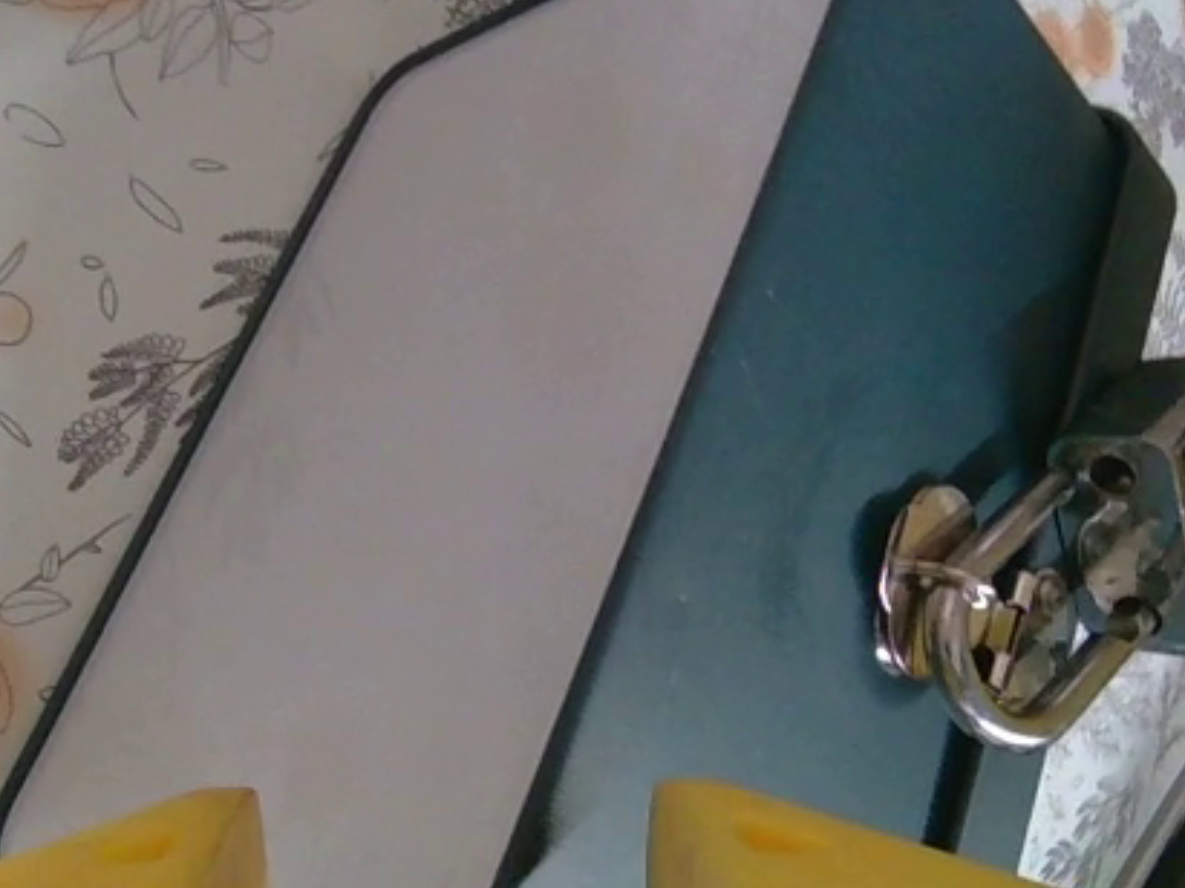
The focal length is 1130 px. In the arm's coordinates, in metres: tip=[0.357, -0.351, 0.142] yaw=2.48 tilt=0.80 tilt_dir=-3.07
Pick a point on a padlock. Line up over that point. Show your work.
Padlock: at (1019, 609)
Spot straight below the gripper: (18, 657)
Gap right in the picture ≈ 0.079 m
Gap up in the picture ≈ 0.013 m
Picture right, in the arm's axes = (cos(yaw), sin(yaw)) = (cos(2.48), sin(2.48)) = (-0.789, 0.614)
Picture up, in the arm's axes = (-sin(yaw), cos(yaw)) = (-0.614, -0.789)
Move = gap right × picture right + gap up × picture up = 0.079 × (-0.789, 0.614) + 0.013 × (-0.614, -0.789) = (-0.070, 0.038) m
New position = tip + move = (0.357, -0.351) + (-0.070, 0.038) = (0.287, -0.313) m
Length of the move = √((-0.070)² + 0.038²) = 0.080 m
Lined up before the move (within 0.02 m)? 0.080 ≥ 0.02, so no
